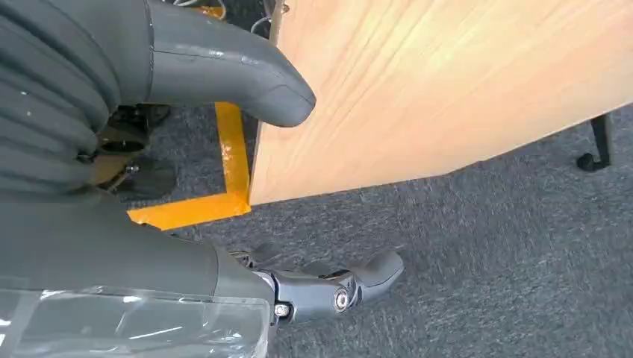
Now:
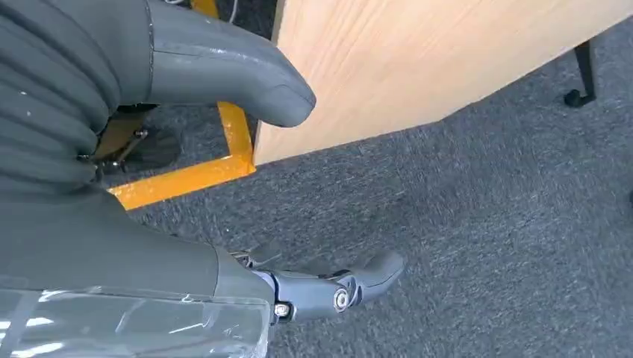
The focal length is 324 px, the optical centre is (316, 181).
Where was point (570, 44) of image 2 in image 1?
[586, 117]
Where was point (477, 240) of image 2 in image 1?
[478, 305]
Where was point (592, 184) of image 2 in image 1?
[605, 254]
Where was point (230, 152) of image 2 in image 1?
[226, 189]
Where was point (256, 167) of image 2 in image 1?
[251, 207]
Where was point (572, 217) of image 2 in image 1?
[582, 288]
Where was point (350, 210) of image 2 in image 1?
[345, 261]
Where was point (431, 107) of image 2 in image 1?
[437, 163]
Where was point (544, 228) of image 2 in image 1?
[552, 297]
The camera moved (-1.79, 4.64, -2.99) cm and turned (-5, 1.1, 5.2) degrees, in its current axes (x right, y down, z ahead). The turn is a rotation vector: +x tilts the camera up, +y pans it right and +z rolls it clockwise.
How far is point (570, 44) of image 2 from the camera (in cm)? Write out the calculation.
Same point in image 1: (586, 117)
Lens distortion: small
Without the rotation = (586, 117) rotated by (5, -1.1, -5.2) degrees = (574, 64)
Shift in y = 64 - 44 = 20 px
Pixels from centre = 64 - 181 = -117 px
Depth = (focal length × move down - pixels from centre × move ahead) / shift = (324 × 4.64 - (-117) × (-2.99)) / 20 = (1503.36 - 349.83) / 20 = 1153.53 / 20 = 57.7 cm
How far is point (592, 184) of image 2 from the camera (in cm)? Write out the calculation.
Same point in image 1: (605, 254)
Lens distortion: small
Without the rotation = (605, 254) rotated by (5, -1.1, -5.2) degrees = (595, 199)
Shift in y = 199 - 184 = 15 px
Pixels from centre = 199 - 181 = 18 px
Depth = (focal length × move down - pixels from centre × move ahead) / shift = (324 × 4.64 - 18 × (-2.99)) / 15 = (1503.36 - (-53.82)) / 15 = 1557.18 / 15 = 103.8 cm
